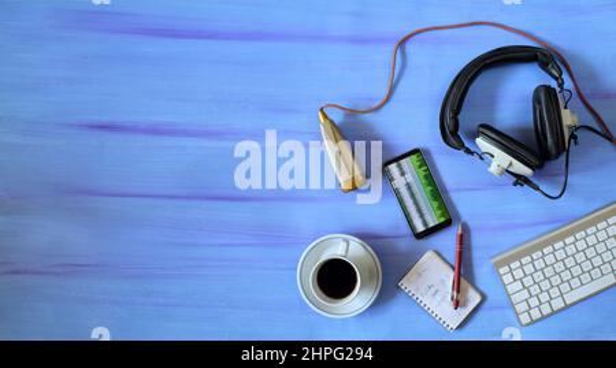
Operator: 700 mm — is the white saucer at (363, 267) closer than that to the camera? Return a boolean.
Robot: False
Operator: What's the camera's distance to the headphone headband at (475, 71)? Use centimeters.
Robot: Roughly 157.5 cm
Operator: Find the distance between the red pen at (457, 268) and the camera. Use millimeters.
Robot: Roughly 1572 mm
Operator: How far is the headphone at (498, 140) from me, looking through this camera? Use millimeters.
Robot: Roughly 1535 mm
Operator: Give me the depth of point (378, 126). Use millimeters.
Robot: Roughly 1611 mm
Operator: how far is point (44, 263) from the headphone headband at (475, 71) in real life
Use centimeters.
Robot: Roughly 82.0 cm
